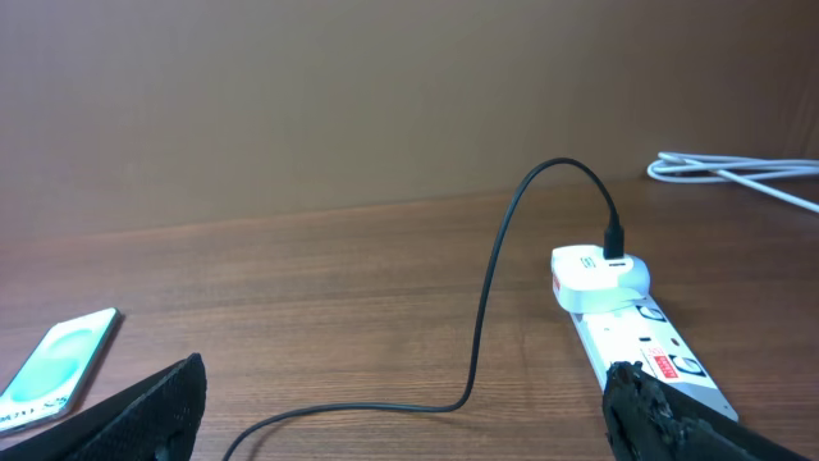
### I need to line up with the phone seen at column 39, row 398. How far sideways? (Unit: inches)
Left: 12.3 inches

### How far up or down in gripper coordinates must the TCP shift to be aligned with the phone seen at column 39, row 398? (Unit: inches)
Down: 8.1 inches

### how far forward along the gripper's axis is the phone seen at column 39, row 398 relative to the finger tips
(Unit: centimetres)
Approx. 18.4 centimetres

